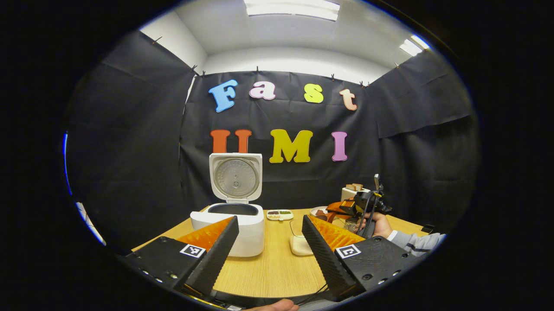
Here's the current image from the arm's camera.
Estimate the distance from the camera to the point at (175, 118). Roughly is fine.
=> approx. 32 in
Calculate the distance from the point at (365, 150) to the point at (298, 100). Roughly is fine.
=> approx. 31 in
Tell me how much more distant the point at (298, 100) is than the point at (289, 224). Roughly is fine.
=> approx. 17 in
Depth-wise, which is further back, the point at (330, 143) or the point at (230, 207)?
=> the point at (330, 143)
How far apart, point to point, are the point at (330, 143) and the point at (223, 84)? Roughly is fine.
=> approx. 44 in
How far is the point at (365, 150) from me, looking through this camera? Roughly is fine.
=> approx. 43 in
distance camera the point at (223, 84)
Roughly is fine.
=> approx. 40 in
